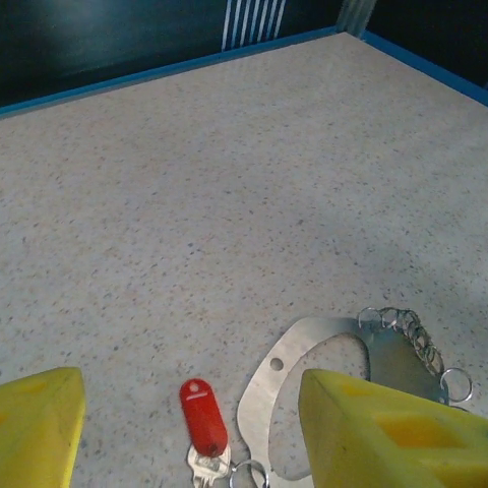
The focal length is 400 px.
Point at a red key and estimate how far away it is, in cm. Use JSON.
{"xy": [204, 422], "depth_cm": 24.5}
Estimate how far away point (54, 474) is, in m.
0.075
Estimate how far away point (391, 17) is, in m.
0.667
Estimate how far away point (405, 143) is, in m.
0.468
